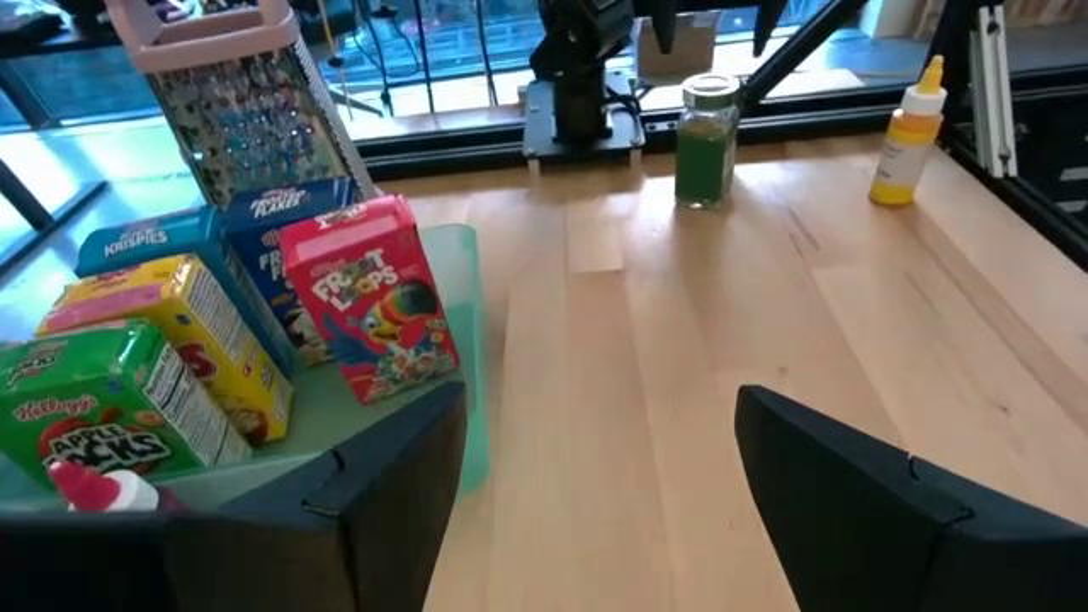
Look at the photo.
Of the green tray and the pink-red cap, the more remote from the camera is the green tray.
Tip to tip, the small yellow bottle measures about 11.9cm.
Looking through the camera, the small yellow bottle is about 42.7cm away.
